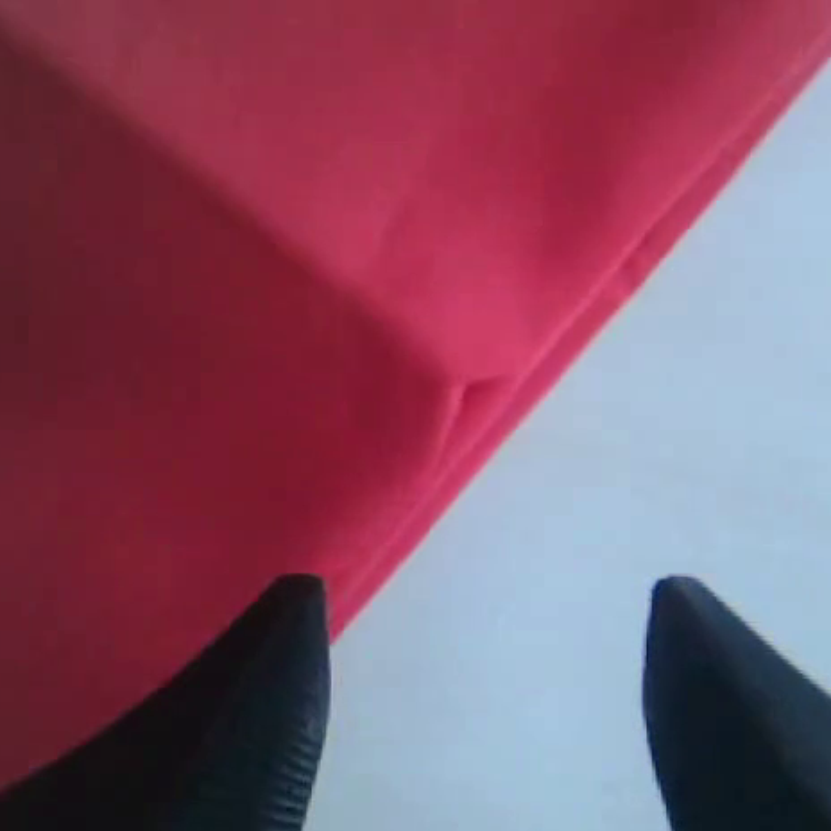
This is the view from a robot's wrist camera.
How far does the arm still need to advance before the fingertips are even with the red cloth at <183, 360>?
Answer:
40mm.
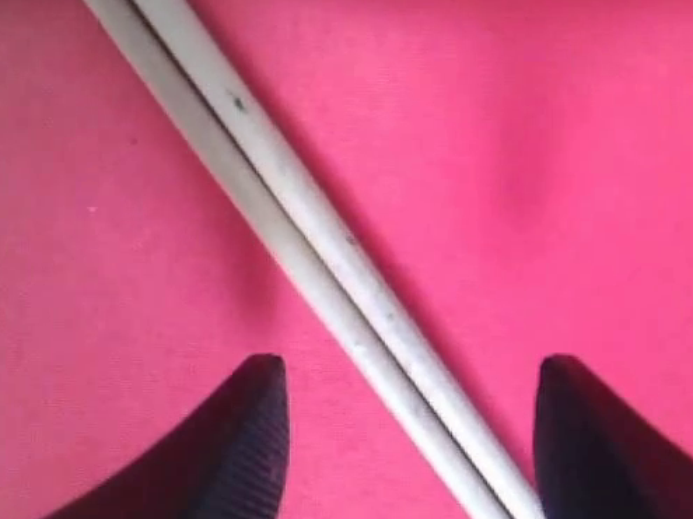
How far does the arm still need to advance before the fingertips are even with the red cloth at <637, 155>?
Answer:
25mm.
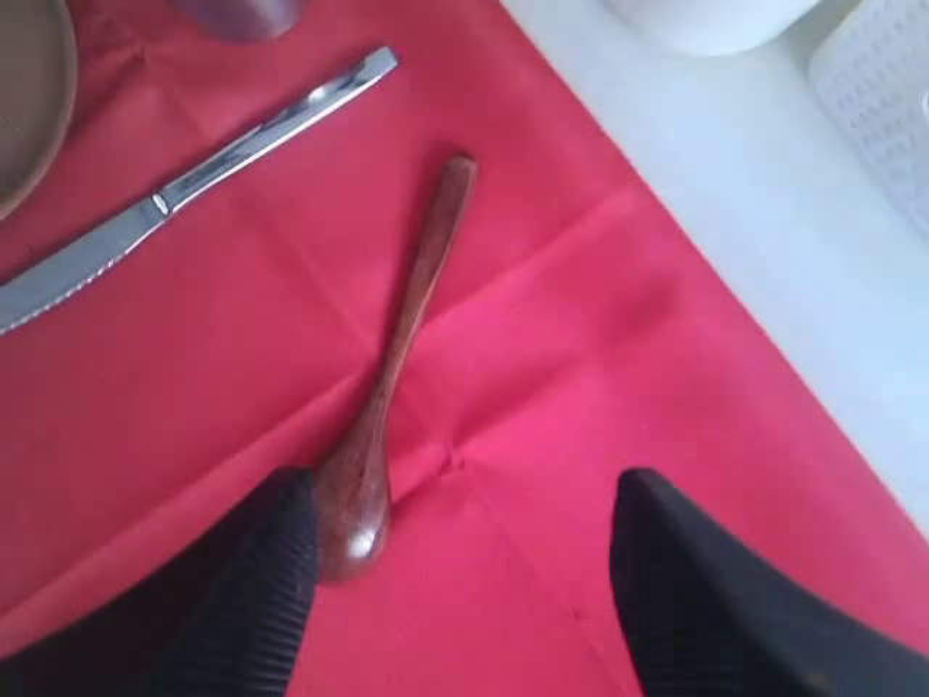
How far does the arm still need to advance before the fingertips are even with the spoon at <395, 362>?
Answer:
157mm.
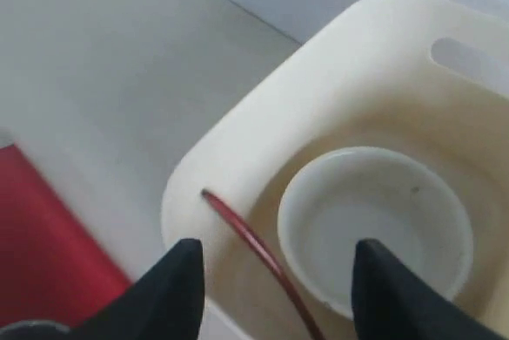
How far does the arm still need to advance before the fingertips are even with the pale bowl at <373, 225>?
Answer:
197mm.
